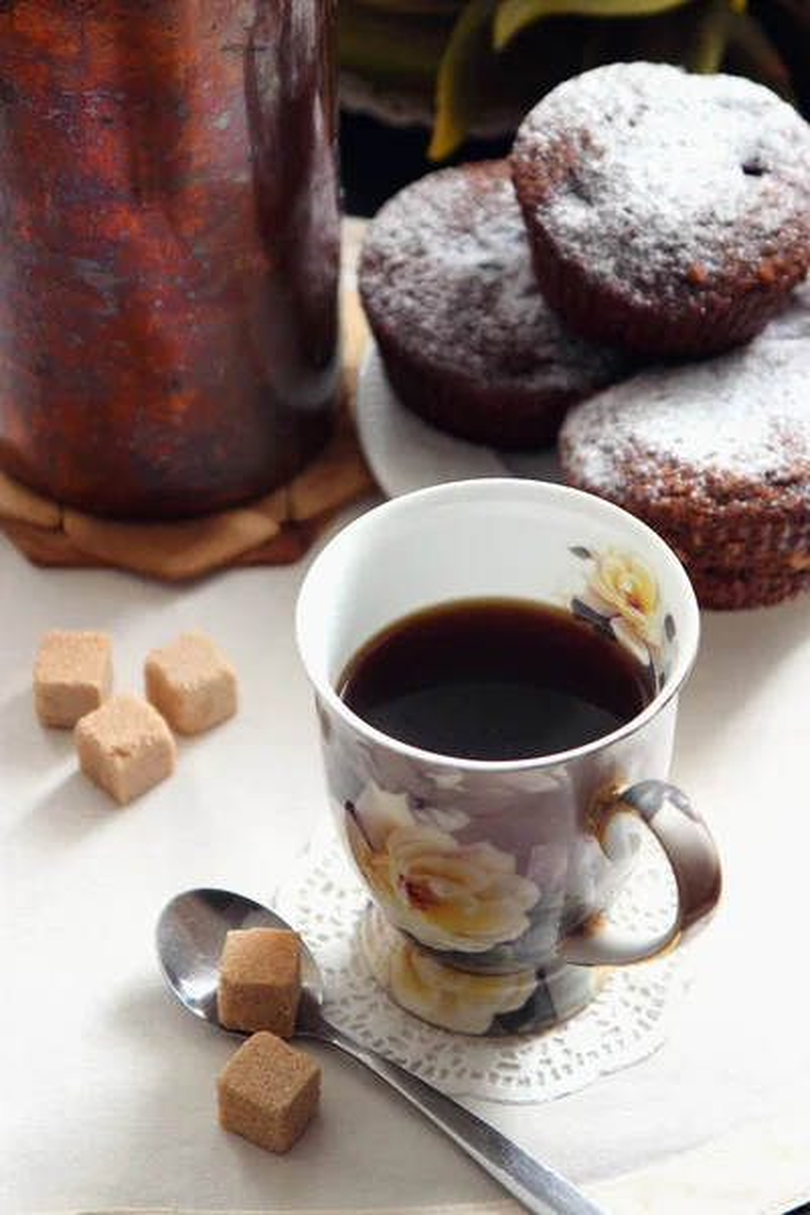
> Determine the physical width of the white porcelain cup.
6.9 centimetres
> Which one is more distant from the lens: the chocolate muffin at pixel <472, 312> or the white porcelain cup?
The chocolate muffin
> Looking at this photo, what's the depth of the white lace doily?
49.4 centimetres
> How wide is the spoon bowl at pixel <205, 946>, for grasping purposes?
2.7 centimetres
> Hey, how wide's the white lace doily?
8.4 centimetres
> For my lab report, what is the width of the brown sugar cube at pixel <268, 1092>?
2.0 centimetres
